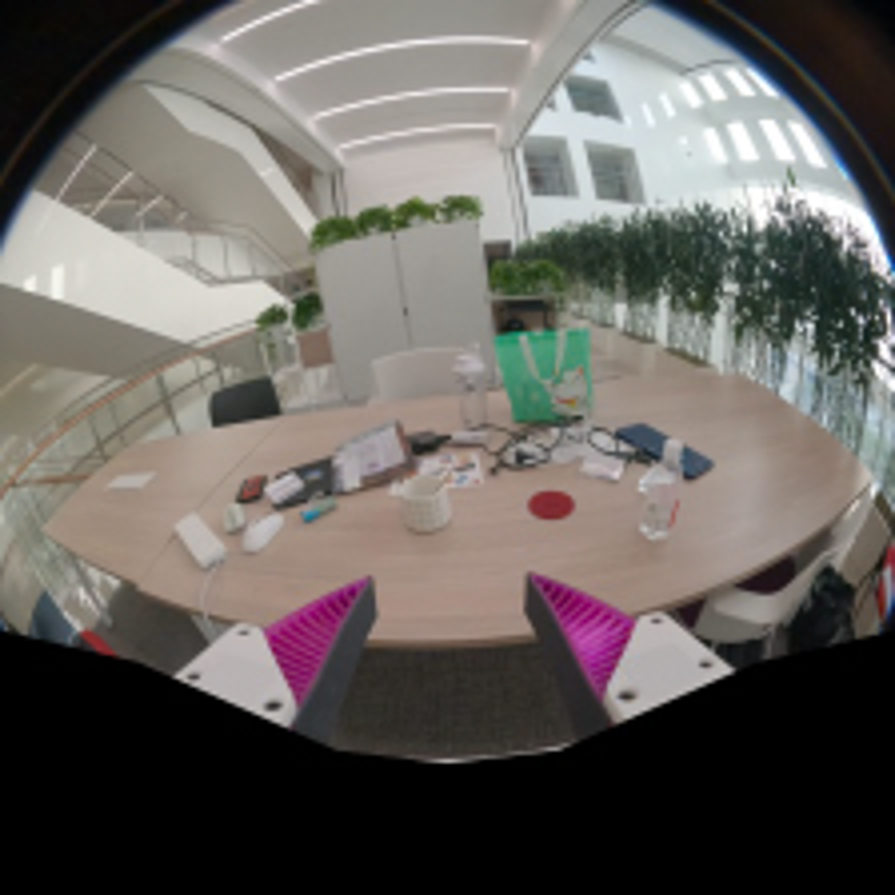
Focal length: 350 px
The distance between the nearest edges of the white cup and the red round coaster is 151 millimeters.
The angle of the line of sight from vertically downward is 63 degrees.
